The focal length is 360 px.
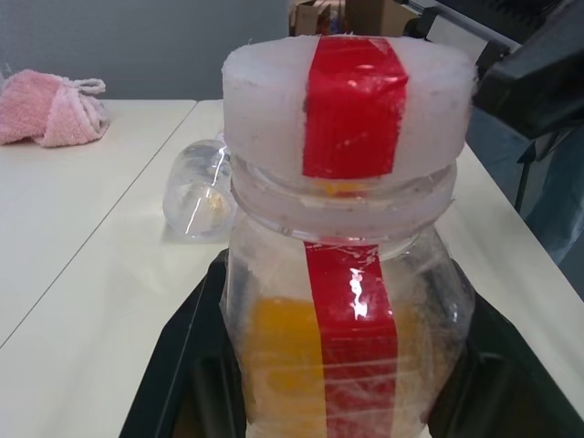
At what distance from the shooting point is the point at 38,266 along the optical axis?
28.8 cm

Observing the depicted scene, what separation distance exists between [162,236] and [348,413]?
0.923 ft

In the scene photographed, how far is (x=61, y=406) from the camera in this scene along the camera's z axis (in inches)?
7.77

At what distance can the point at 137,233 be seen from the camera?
1.051 feet

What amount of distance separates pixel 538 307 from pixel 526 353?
23.4cm

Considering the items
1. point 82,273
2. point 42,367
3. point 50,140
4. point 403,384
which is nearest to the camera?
point 403,384

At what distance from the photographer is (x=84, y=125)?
46.5 cm

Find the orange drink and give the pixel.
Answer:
(282, 357)

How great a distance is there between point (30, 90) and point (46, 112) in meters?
0.039

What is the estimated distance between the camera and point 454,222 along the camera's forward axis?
329mm

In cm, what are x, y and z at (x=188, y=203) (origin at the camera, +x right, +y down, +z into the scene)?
(-8.9, -1.6, 31.2)

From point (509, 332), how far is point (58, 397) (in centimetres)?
23.2

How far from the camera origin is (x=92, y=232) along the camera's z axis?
1.062ft

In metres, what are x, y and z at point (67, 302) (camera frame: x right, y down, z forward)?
(-0.161, 0.058, 0.257)

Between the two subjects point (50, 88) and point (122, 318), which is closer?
point (122, 318)

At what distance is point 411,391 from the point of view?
62mm

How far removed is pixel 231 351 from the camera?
0.061 meters

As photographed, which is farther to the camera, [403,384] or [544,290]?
[544,290]
